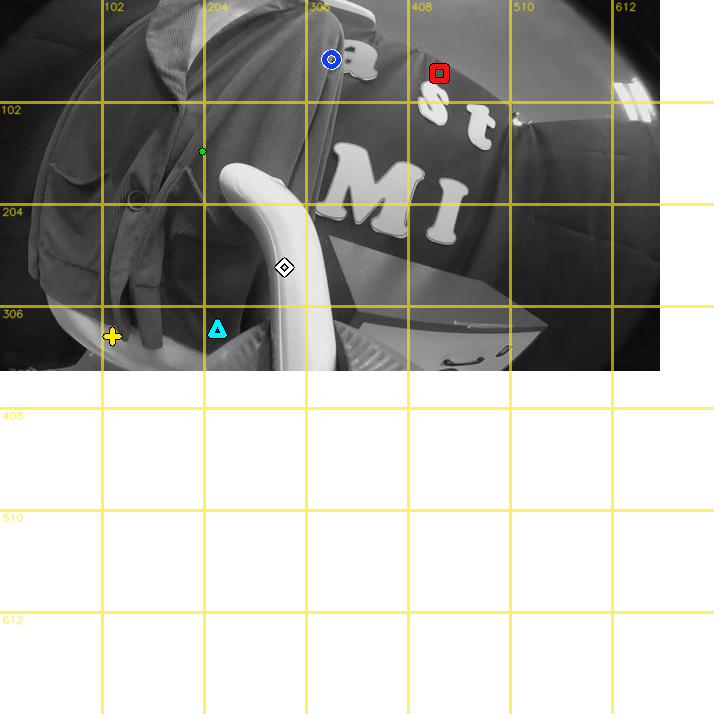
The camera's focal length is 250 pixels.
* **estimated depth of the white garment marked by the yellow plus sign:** 6.2 inches
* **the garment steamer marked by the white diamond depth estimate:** 4.5 inches
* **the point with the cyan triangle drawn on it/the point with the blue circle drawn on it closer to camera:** the point with the cyan triangle drawn on it
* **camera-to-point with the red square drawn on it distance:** 38.4 inches
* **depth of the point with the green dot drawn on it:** 8.3 inches
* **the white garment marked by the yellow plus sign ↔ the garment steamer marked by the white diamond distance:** 11.4 inches
